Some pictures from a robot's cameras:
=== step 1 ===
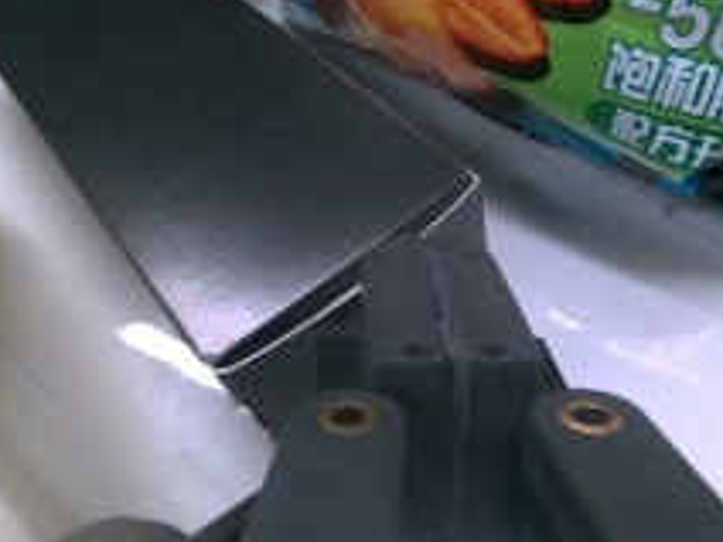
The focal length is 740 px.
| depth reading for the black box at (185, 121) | 14.4 cm |
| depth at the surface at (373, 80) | 20.7 cm |
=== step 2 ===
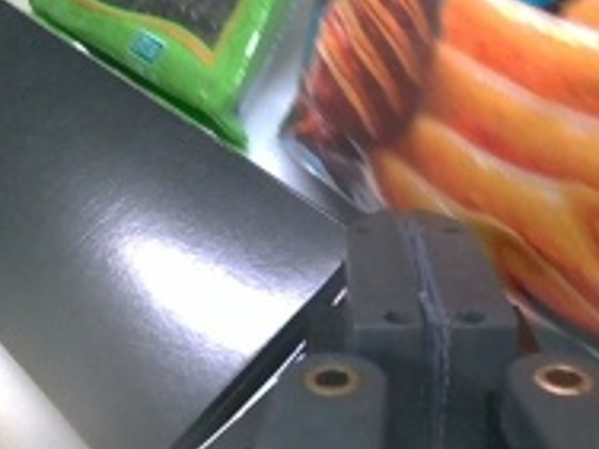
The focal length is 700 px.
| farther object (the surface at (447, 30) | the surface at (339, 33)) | The surface at (339, 33) |
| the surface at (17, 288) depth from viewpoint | 11.4 cm |
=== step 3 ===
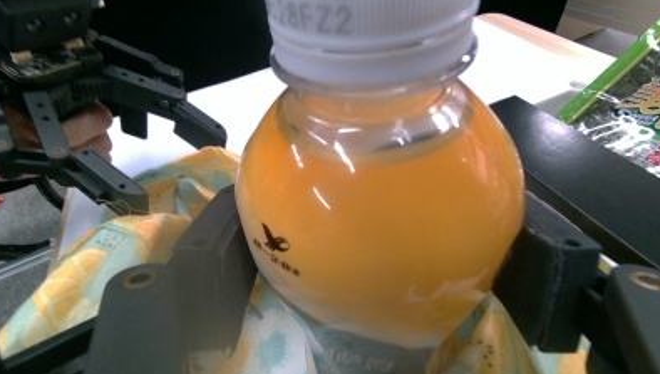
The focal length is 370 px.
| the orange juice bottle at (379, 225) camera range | 6.0 cm |
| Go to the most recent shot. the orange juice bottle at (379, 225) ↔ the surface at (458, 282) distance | 1.9 cm |
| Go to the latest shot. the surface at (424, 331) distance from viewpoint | 7.5 cm |
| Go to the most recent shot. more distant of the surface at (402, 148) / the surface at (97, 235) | The surface at (97, 235) |
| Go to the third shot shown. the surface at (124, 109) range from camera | 24.9 cm |
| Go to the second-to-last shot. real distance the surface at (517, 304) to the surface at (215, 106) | 11.1 cm |
